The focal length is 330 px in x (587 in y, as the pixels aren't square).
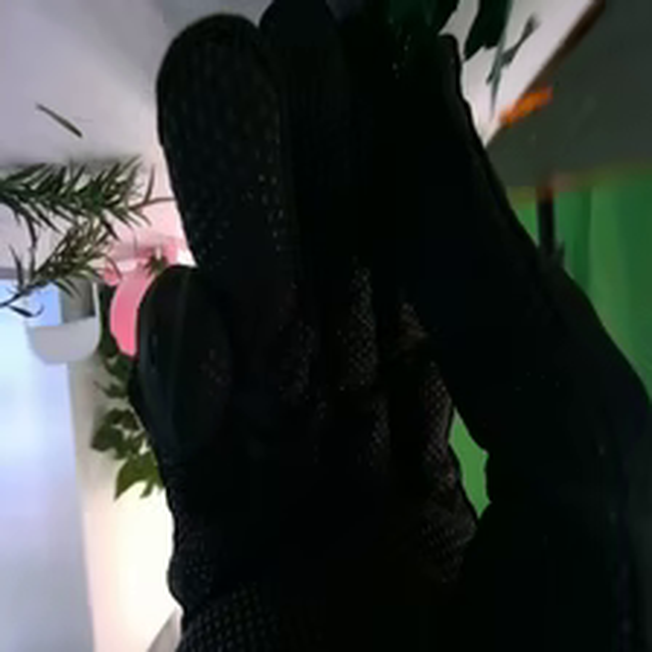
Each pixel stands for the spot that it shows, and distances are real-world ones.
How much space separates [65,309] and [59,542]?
3.301 feet

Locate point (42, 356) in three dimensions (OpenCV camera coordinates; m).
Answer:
(-2.129, 0.137, 2.416)

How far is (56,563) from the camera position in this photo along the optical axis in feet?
8.177

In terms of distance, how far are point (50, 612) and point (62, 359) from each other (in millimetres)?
1103

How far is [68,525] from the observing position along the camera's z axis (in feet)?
8.178

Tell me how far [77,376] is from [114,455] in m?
0.491

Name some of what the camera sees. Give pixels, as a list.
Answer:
- dark green leaf (490,21)
- needle-leaved greenery (74,196)

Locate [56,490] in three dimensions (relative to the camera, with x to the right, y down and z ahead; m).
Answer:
(-2.085, 0.718, 2.492)

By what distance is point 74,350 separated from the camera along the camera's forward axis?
246.6 centimetres

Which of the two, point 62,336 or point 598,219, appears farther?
point 62,336

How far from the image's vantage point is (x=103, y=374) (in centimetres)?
276.5

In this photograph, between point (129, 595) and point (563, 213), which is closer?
point (563, 213)

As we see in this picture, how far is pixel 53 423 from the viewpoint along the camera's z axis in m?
2.493

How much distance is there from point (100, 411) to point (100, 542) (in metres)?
0.590

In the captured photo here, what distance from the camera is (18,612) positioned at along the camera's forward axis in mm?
2499

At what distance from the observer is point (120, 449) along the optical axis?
9.406 ft

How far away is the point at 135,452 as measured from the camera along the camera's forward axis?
300.2 cm
